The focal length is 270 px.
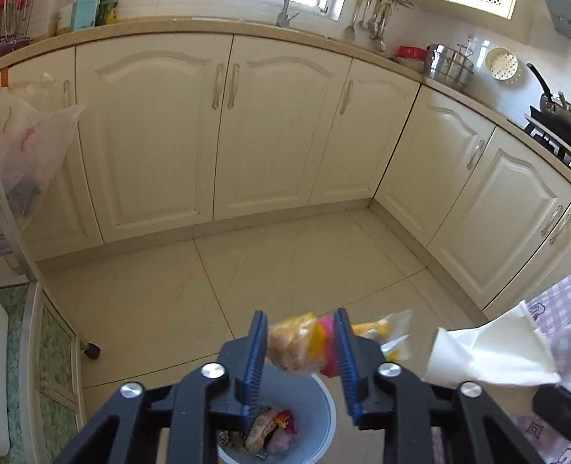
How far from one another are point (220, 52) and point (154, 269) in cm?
75.1

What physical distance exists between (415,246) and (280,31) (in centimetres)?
111.5

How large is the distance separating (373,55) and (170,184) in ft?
2.807

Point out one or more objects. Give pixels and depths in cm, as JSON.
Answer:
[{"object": "floor", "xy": [296, 273], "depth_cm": 103.9}, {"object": "bin", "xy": [318, 415], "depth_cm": 46.2}]

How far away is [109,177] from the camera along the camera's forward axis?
70.5cm

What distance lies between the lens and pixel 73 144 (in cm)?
57.3

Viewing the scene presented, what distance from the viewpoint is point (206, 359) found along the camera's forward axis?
27.96 inches

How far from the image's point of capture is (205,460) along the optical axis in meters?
0.044

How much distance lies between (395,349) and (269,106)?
83.7 cm

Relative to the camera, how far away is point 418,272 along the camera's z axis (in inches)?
46.39

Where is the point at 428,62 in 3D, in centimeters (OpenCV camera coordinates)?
(78.7, -98.2, 118.1)

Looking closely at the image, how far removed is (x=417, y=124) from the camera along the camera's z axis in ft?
3.596

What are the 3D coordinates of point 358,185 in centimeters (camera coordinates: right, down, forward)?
(35.8, -23.4, 131.0)

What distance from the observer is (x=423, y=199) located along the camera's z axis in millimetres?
1157

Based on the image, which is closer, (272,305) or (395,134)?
(272,305)

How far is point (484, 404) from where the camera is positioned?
4.9cm

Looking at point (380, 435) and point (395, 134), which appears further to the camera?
point (395, 134)
